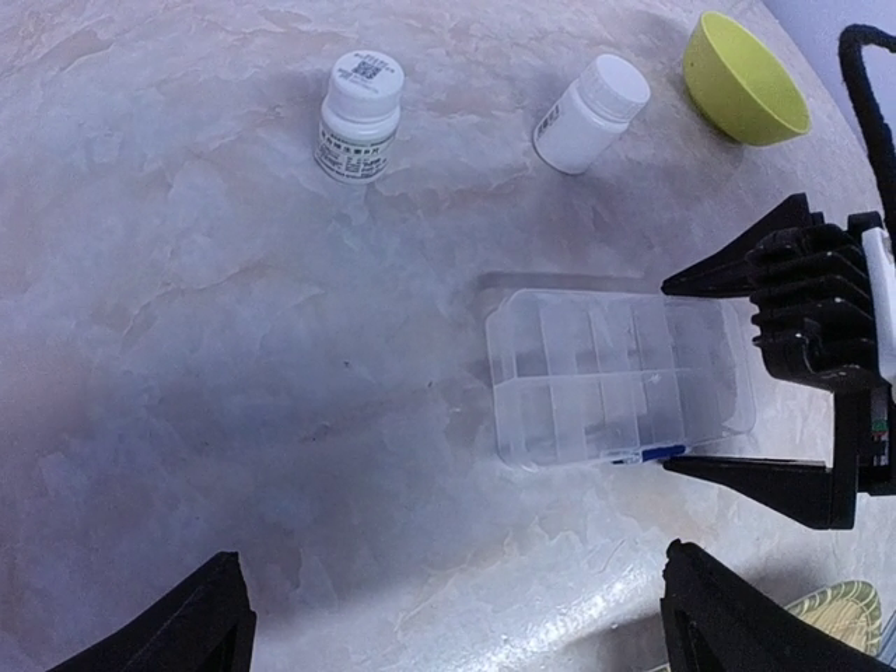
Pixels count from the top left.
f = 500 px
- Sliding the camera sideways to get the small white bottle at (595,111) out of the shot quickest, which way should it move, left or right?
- left
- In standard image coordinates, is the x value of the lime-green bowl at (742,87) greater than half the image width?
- yes
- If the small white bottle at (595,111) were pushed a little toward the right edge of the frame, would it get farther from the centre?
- yes
